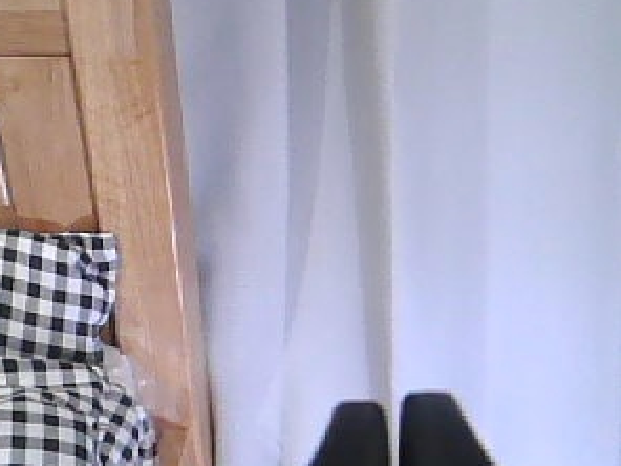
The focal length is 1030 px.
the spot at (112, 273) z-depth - 0.851 m.
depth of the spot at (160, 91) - 0.781 m.
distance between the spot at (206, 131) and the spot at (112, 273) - 0.152 m.
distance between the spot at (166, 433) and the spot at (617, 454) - 0.430 m.
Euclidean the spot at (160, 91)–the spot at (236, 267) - 0.225 m.
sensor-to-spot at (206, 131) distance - 0.911 m.
